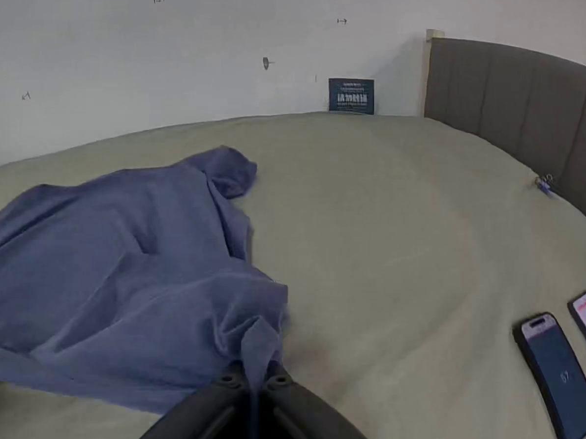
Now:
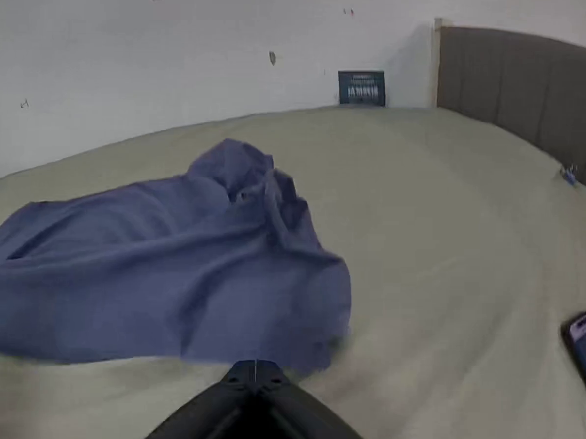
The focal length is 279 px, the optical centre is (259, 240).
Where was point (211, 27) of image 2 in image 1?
[208, 31]
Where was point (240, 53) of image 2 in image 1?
[234, 57]
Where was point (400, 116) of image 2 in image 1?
[387, 124]
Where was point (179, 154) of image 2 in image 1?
[170, 152]
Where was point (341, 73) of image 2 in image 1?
[331, 81]
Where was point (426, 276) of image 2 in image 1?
[385, 270]
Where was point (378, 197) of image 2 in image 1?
[350, 198]
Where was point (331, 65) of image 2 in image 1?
[322, 72]
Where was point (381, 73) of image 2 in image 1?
[370, 82]
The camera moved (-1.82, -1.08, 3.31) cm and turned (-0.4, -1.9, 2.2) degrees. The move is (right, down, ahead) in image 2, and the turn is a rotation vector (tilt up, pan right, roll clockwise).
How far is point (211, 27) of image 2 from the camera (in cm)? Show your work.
In image 1: (208, 31)
Lens distortion: too large to triangulate
Depth ≈ 71.6 cm
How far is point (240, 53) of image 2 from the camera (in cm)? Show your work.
In image 1: (234, 57)
Lens distortion: too large to triangulate
Depth ≈ 77.7 cm
